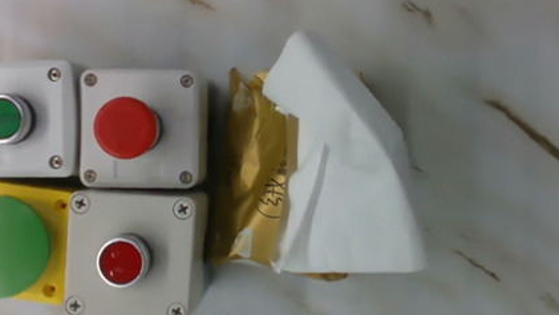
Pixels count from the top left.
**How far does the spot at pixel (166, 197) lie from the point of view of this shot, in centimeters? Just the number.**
34.2

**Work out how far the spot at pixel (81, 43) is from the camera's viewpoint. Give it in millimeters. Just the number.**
424

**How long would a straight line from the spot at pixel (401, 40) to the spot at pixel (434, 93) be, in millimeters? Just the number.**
43

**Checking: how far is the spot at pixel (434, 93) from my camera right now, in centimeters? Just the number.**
41.1

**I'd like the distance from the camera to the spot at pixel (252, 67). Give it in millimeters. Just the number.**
417

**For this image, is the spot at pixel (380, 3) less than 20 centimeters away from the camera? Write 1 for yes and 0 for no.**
0

